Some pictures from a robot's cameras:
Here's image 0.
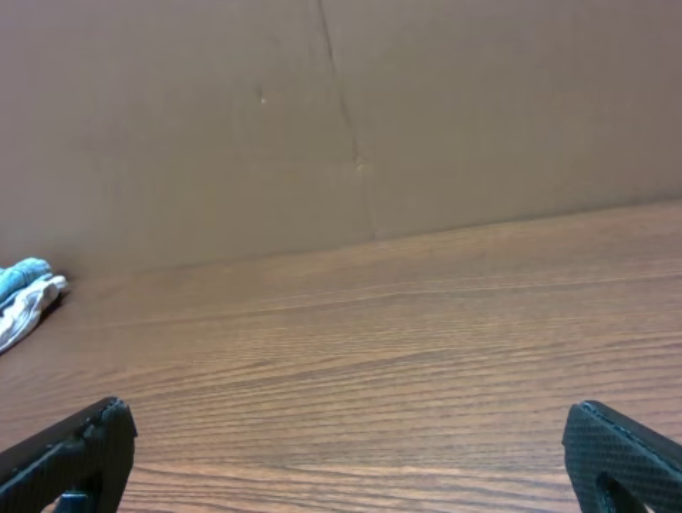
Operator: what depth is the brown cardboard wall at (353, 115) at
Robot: 22.4 inches
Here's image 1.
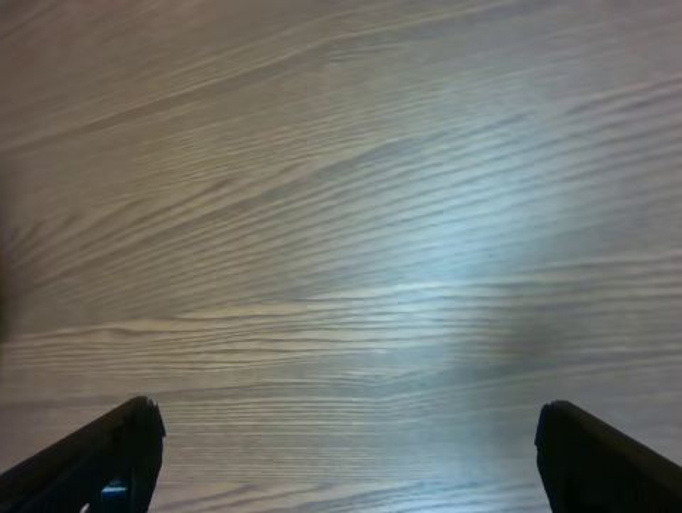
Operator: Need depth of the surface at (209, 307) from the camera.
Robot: 17.4 inches
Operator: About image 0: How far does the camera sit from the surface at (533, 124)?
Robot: 21.1 inches
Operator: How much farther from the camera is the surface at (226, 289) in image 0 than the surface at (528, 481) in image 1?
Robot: 10.7 inches
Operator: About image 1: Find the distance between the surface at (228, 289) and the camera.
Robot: 17.1 inches
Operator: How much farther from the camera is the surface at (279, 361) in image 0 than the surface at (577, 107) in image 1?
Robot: 4.1 inches
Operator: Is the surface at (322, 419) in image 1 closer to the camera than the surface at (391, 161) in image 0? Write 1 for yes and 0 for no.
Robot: 1
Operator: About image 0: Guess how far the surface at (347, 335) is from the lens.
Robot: 18.2 inches
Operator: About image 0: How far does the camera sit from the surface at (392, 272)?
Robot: 21.8 inches
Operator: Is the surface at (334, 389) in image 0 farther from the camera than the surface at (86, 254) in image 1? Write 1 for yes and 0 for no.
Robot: 0
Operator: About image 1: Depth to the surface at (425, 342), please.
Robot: 14.9 inches
